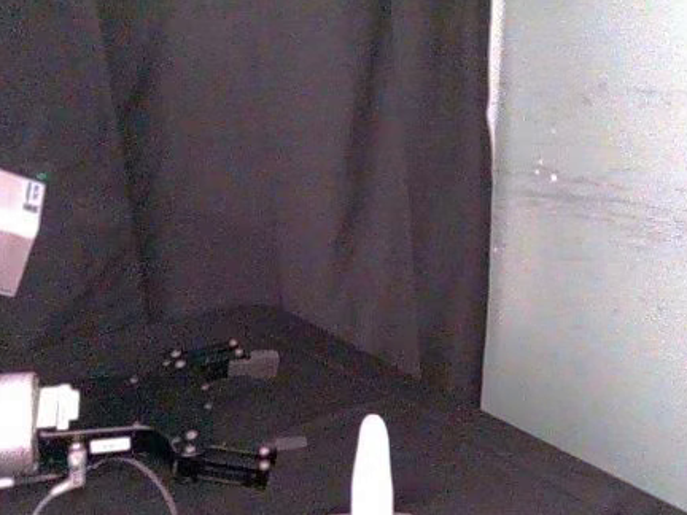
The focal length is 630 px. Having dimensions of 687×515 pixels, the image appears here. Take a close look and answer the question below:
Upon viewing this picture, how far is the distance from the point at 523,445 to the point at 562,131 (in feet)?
1.463

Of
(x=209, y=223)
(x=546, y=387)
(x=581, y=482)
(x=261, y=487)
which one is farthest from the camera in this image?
(x=546, y=387)

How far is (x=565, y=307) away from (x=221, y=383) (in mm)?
476

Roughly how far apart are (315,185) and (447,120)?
200 mm

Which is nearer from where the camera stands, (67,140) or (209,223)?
(67,140)

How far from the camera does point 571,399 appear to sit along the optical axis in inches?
34.01

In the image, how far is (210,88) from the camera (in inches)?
30.68

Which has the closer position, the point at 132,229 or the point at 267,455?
the point at 267,455

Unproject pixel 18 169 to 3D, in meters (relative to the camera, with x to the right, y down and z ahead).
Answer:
(-0.364, -0.099, 0.695)

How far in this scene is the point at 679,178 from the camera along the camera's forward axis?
709 mm

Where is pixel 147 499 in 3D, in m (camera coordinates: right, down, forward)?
(-0.153, 0.189, 0.470)

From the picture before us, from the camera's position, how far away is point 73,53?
690mm

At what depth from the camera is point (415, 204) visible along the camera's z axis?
90.8 cm

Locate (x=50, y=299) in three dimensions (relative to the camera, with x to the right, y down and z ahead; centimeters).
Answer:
(-36.1, 5.2, 75.5)

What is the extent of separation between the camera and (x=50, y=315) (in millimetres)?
762

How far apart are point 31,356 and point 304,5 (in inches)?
21.54

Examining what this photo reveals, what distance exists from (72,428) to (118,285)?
0.476 m

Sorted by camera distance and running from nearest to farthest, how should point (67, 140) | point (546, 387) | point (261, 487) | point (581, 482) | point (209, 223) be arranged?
point (261, 487)
point (581, 482)
point (67, 140)
point (209, 223)
point (546, 387)

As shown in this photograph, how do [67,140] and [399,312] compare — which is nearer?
[67,140]

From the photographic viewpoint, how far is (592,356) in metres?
0.830

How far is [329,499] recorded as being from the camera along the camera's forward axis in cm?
46.7

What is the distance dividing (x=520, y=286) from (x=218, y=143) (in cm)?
46.4

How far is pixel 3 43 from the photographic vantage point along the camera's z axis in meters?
0.657
